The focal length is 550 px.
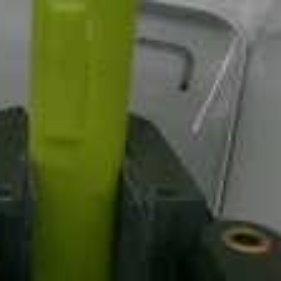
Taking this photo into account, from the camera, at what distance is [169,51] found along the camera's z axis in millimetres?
215

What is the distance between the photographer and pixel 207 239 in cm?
7.4

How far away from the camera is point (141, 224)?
3.04 inches

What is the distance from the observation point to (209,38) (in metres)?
0.22

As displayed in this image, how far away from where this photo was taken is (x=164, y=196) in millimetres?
77

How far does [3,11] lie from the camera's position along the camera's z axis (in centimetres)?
21.9

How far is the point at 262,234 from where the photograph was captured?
7.7 centimetres

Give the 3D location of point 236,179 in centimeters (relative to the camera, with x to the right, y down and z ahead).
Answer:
(2.9, 1.2, 18.7)

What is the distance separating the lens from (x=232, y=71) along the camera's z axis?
0.21 metres

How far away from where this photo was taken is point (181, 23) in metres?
0.22
